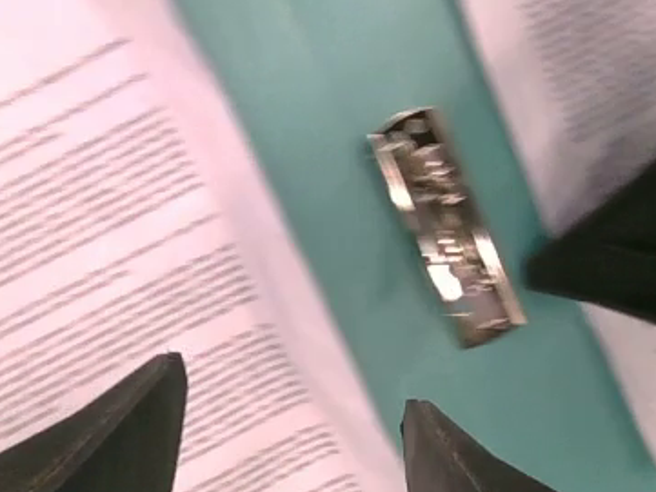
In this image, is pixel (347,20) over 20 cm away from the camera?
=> yes
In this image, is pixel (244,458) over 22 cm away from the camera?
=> yes
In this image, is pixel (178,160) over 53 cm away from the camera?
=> no
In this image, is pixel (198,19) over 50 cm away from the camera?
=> no
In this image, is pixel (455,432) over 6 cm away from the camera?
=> yes
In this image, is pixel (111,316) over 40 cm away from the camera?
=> no
